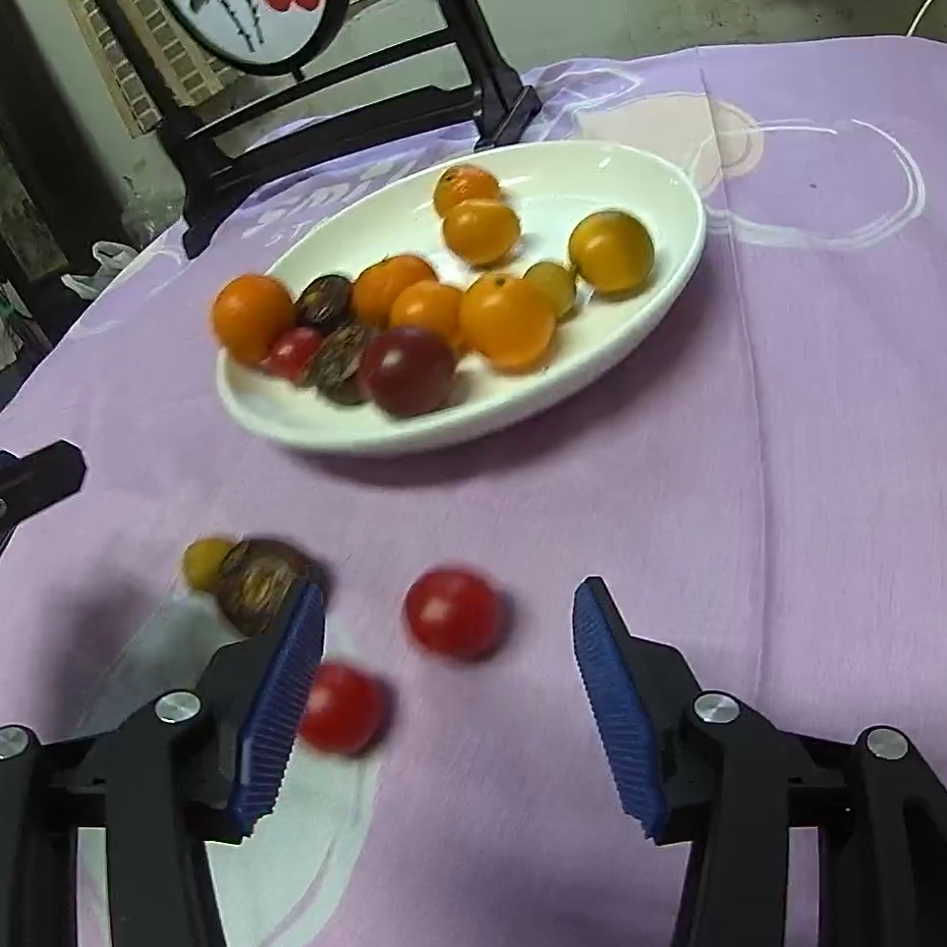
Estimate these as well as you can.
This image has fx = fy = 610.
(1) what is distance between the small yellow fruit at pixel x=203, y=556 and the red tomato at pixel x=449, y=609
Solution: about 0.113 metres
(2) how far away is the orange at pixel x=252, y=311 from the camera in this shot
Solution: about 0.282 metres
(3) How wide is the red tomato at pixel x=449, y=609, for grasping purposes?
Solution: about 0.029 metres
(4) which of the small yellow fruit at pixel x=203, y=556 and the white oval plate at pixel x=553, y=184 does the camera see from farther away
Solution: the white oval plate
